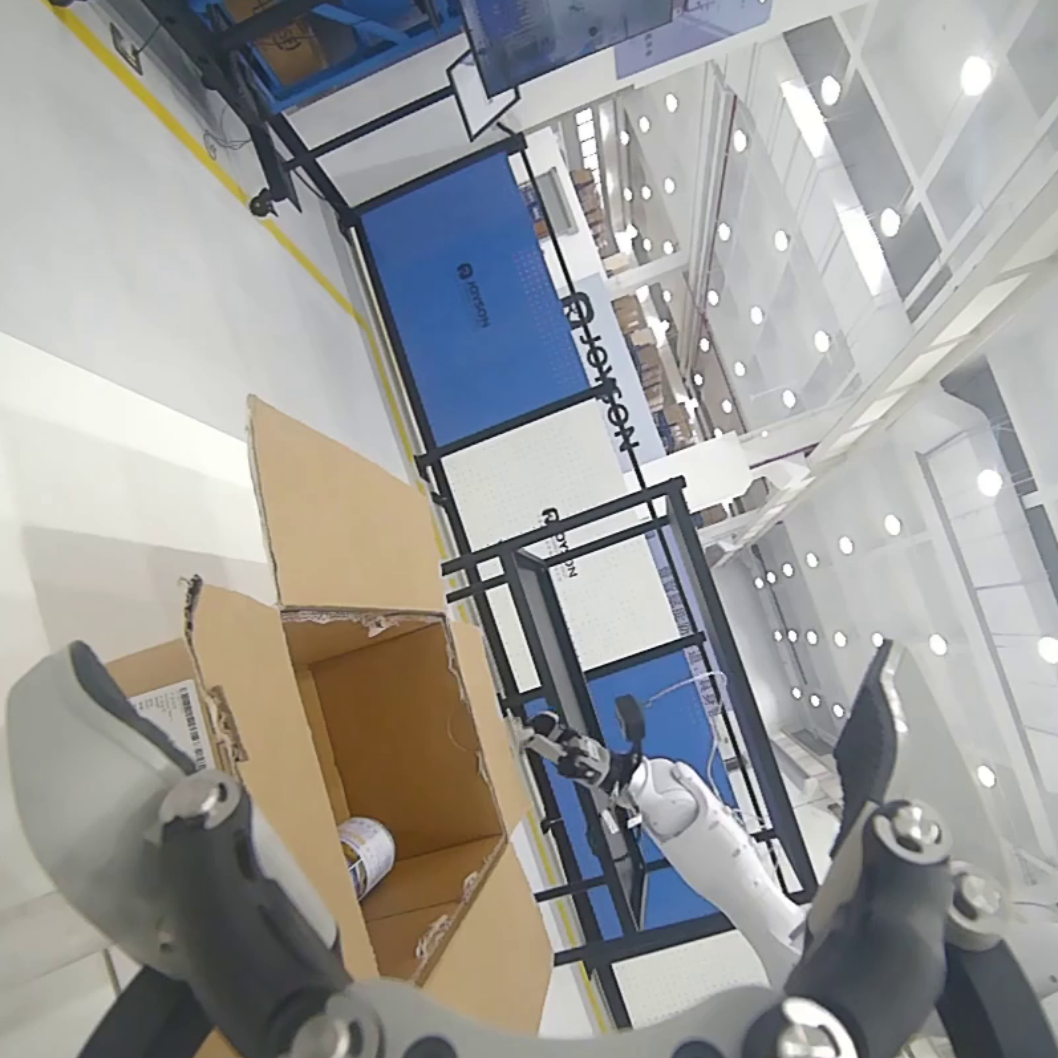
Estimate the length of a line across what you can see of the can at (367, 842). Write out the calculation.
Real size ≈ 5.8 cm
Edges: (360, 816), (379, 883)
Size in the image = √((379 - 360)² + (883 - 816)²) = 70 px
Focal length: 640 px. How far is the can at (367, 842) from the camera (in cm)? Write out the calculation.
Depth = focal length × real size / size in the image = 640 × 5.8 / 70 = 53.0 cm
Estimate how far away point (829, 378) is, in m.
5.36
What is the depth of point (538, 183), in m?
3.51
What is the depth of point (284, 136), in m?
2.78
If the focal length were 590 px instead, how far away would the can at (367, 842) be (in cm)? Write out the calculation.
Depth = focal length × real size / size in the image = 590 × 5.8 / 70 = 48.9 cm
